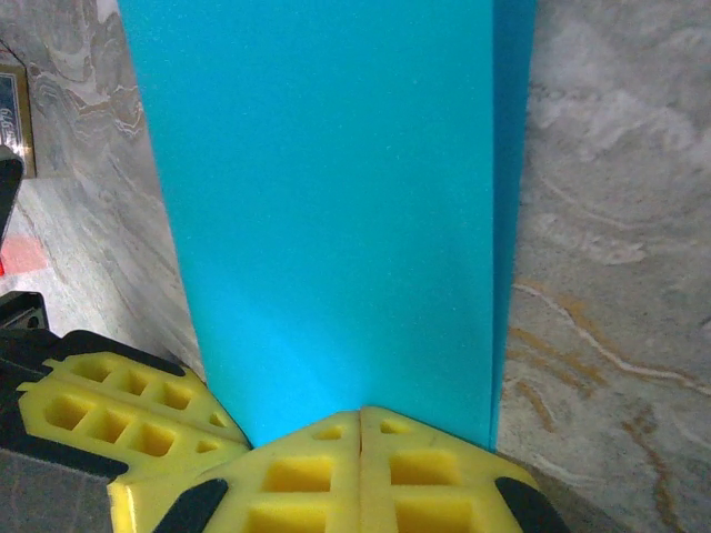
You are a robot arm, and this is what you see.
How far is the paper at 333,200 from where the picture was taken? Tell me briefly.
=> About 8.4 cm.
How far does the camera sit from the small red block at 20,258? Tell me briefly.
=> That's 31.0 cm.
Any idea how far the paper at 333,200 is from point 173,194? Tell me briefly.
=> Looks like 6.7 cm.
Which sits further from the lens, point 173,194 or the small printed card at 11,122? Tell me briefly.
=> My answer is the small printed card at 11,122.
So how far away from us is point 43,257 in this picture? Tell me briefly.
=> 26.1 cm.
